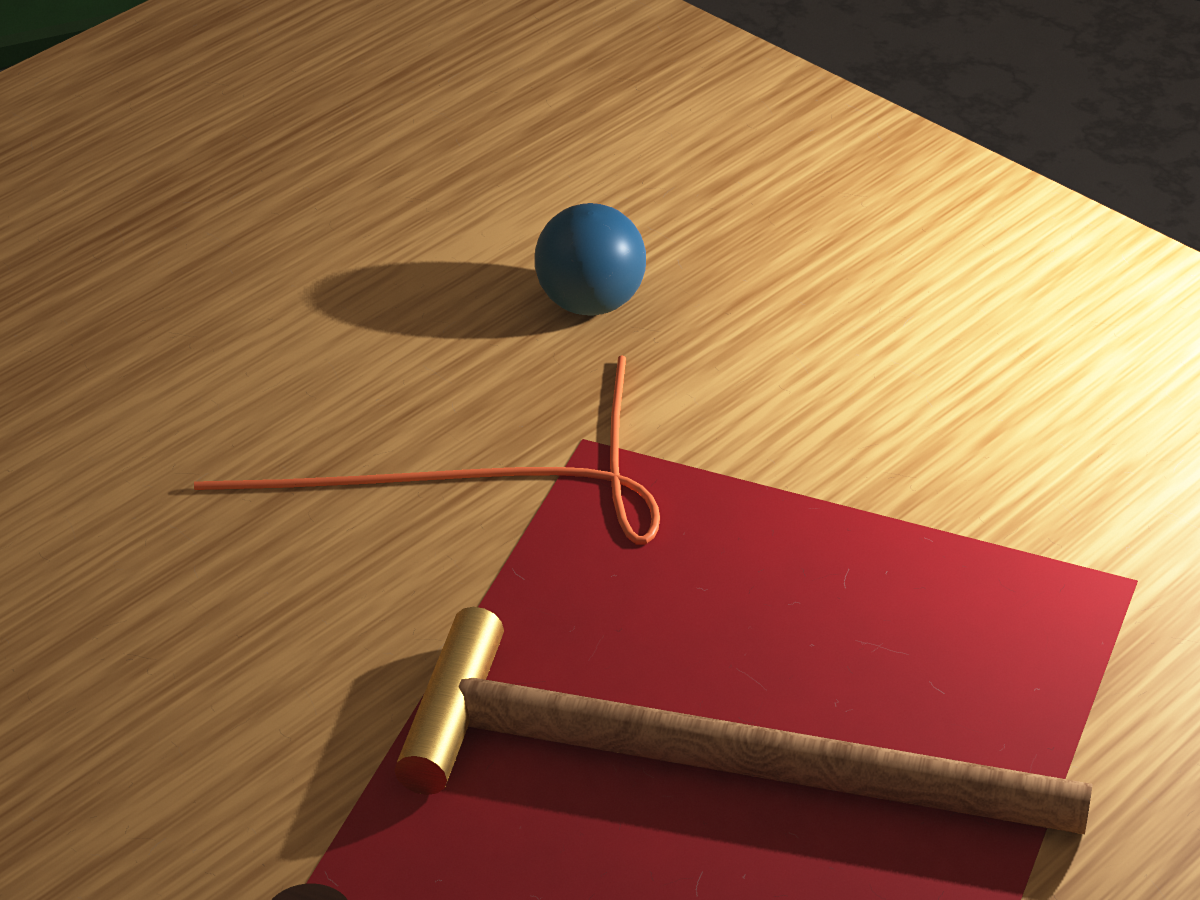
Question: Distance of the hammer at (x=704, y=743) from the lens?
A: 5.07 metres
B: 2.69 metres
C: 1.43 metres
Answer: C

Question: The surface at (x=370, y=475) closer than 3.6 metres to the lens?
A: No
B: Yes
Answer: B

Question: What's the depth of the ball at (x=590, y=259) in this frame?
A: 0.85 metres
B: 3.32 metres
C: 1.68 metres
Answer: C

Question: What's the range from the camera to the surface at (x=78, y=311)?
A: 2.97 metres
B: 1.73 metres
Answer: B

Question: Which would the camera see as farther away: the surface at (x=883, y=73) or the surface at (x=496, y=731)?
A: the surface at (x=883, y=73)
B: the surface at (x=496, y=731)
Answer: A

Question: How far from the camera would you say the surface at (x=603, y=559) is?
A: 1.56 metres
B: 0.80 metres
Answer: A

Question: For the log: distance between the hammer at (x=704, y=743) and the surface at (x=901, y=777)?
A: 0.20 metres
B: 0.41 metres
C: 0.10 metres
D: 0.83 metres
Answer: C

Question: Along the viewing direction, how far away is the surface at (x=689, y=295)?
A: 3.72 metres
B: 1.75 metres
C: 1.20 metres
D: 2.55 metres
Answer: B

